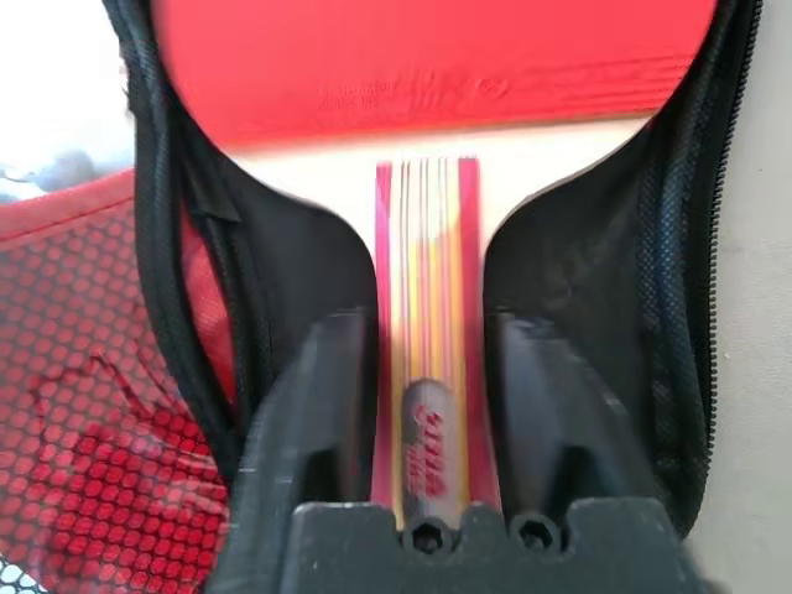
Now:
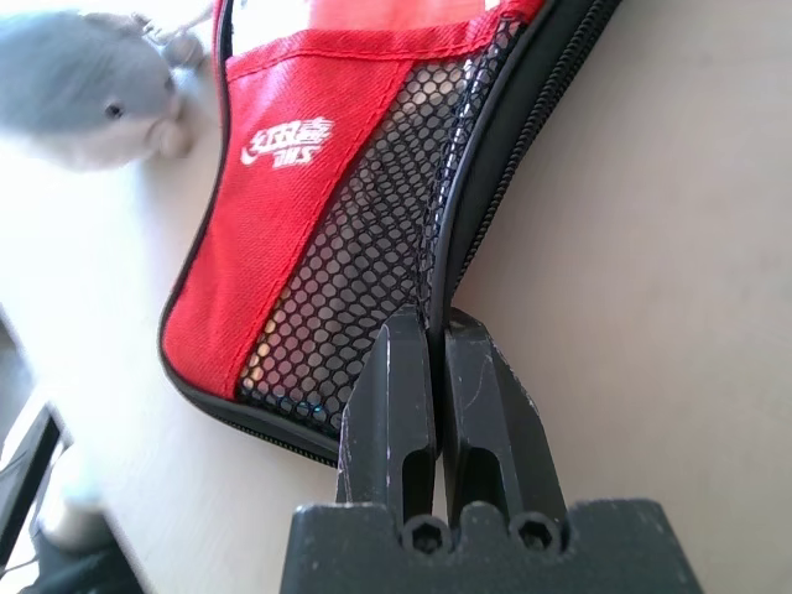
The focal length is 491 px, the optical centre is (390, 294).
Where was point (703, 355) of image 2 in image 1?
out of view
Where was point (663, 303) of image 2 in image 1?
out of view
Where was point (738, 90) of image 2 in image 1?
out of view
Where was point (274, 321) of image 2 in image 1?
out of view
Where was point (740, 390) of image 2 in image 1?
out of view
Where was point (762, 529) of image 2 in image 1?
out of view
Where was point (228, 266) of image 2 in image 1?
hidden
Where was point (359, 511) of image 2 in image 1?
on the gripper
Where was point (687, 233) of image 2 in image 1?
out of view
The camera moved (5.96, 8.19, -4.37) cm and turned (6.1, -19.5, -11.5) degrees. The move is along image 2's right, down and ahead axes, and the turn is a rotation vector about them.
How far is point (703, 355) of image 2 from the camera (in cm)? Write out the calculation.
In image 1: out of view, so can't triangulate
Estimated depth ≈ 10.6 cm
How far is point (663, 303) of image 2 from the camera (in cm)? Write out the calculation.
In image 1: out of view, so can't triangulate
Estimated depth ≈ 11.4 cm
